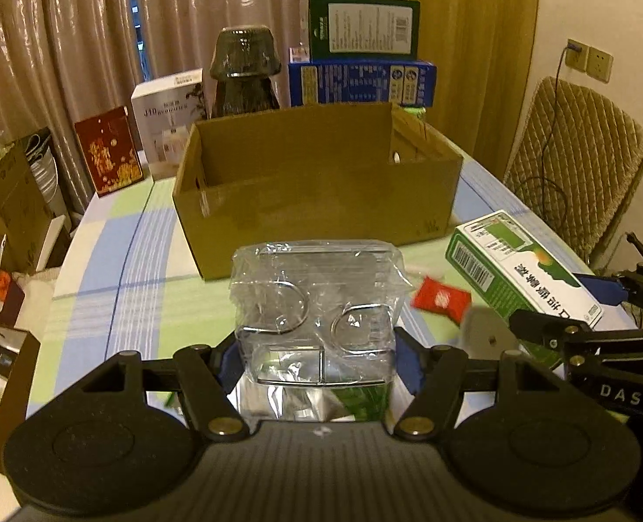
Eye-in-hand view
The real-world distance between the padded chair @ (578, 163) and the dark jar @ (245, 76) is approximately 0.879m.
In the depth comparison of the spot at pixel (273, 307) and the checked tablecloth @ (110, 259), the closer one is the spot at pixel (273, 307).
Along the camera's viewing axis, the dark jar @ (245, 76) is 0.465m out.
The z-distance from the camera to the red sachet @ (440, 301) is 0.346m.
